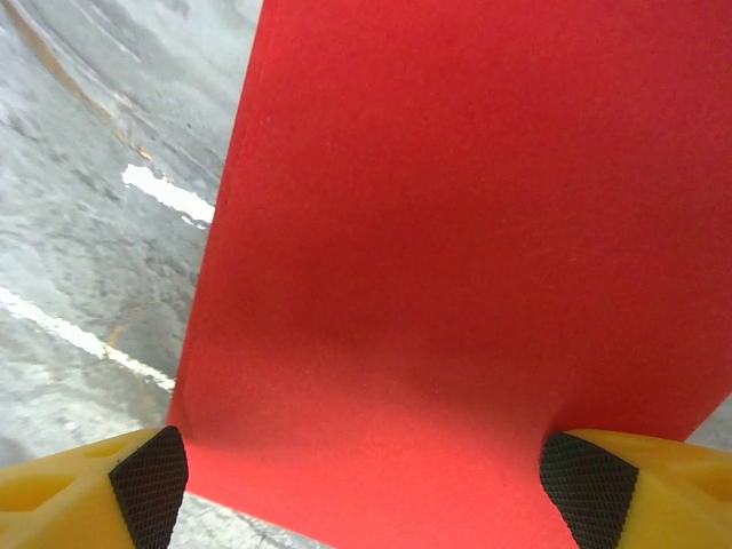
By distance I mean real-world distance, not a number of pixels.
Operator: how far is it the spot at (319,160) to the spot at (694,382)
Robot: 3.1 inches.
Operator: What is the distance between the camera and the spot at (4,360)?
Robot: 3.9 inches.
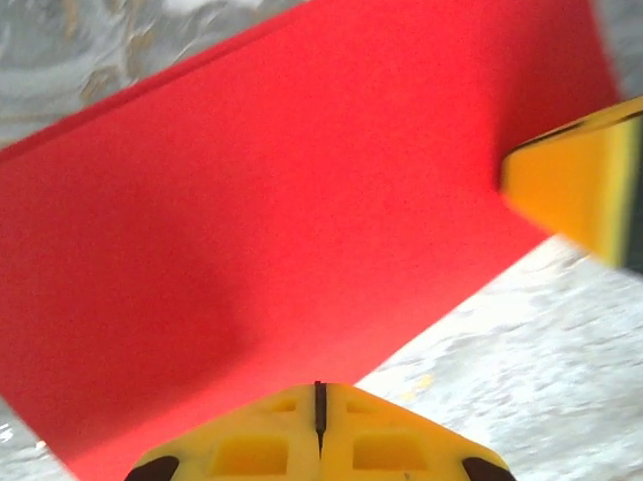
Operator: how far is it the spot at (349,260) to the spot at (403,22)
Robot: 2.5 inches.
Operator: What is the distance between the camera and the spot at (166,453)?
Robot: 2.5 inches.
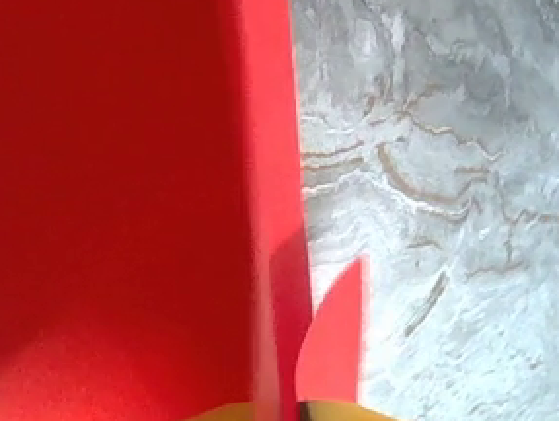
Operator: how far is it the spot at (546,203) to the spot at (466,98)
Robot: 2.9 inches.
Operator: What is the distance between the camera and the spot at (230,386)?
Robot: 5.3 inches.
